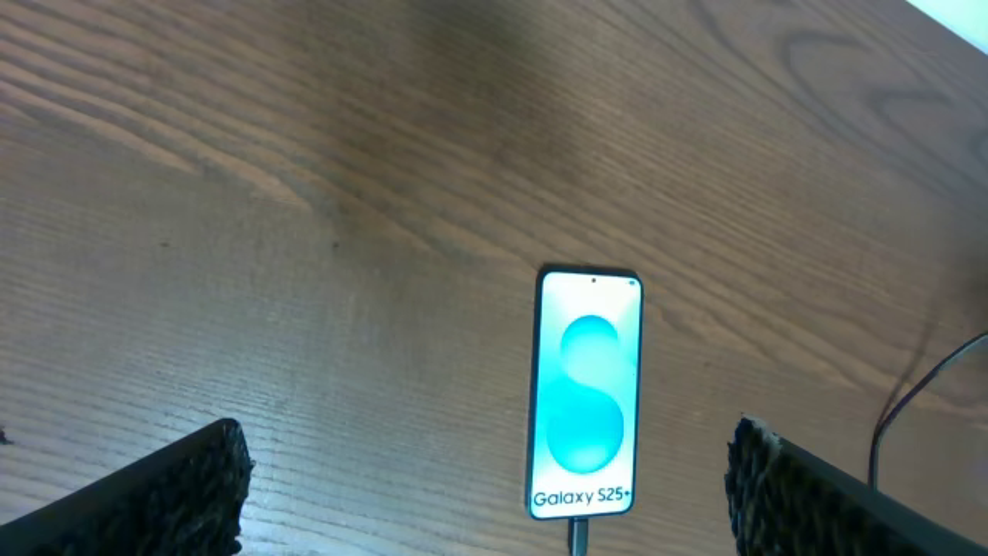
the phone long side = 159 mm
